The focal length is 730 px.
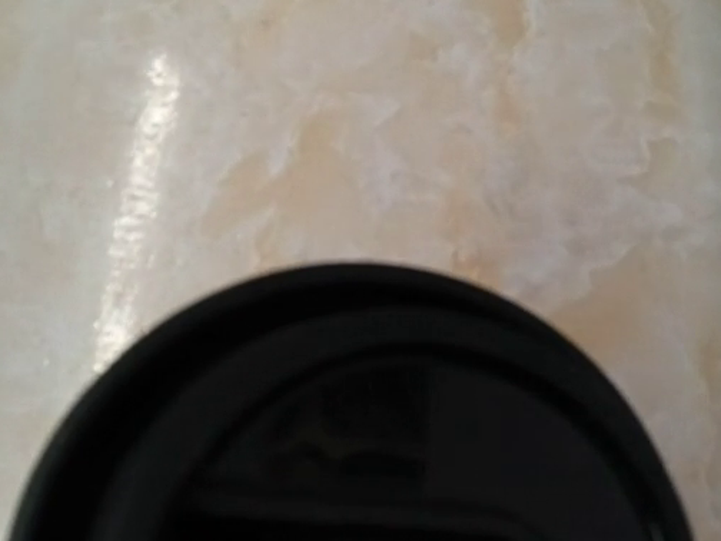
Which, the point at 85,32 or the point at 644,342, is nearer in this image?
the point at 644,342

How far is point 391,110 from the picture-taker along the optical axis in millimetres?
217

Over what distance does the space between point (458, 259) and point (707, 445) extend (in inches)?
3.54

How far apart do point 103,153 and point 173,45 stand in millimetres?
41

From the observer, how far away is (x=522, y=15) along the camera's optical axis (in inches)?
8.85

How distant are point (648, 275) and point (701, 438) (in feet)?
0.16

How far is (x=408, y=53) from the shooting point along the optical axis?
0.726 feet

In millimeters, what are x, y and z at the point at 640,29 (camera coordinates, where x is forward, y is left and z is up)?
(224, -91, 79)

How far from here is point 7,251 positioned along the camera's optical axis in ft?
0.68

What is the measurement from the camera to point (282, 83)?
8.62 inches

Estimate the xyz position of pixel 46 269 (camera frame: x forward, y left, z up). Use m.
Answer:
(0.205, 0.092, 0.000)

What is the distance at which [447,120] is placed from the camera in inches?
8.50

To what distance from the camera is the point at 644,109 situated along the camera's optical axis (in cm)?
21.7

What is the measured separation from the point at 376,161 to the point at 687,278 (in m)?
0.10

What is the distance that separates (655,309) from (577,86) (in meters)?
0.07

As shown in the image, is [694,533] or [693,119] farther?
[693,119]

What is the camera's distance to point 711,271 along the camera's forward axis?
0.672ft

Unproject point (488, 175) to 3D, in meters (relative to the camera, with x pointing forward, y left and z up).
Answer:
(0.212, -0.038, 0.028)

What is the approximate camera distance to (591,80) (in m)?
0.22

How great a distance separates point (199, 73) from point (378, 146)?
2.38 inches
